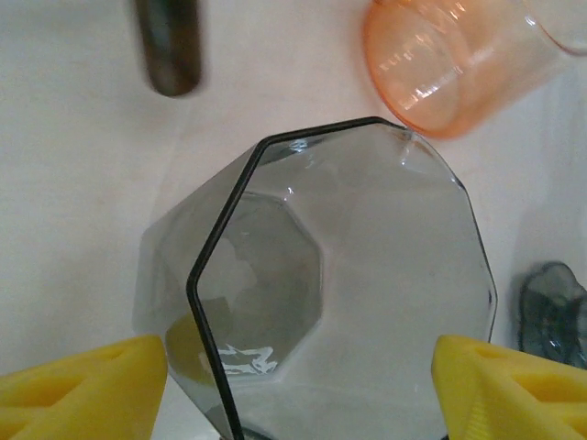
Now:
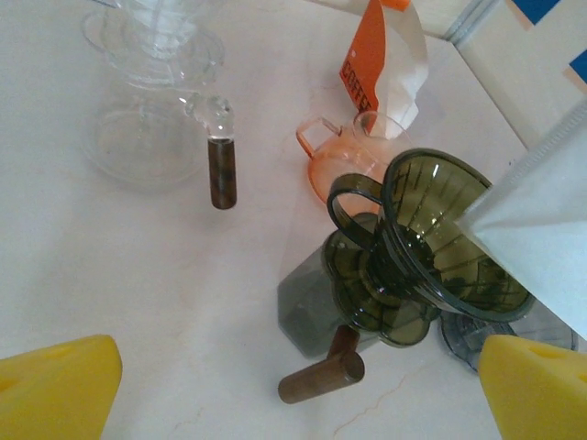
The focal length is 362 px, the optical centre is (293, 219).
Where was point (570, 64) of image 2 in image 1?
out of view
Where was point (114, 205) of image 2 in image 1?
out of view
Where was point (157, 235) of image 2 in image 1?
[19, 134]
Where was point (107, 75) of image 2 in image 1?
out of view
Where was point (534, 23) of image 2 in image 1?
out of view
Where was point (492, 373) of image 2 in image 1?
on the gripper
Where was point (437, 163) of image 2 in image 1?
out of view
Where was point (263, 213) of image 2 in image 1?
[266, 105]
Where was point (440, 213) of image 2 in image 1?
out of view
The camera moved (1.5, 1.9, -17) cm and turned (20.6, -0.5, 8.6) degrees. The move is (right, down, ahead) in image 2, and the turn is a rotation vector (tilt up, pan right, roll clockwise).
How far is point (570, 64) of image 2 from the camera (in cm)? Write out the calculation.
Match in image 1: out of view, so can't triangulate
Depth ≈ 68.2 cm
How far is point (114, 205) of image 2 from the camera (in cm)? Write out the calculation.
Match in image 1: out of view, so can't triangulate
Depth ≈ 30.1 cm
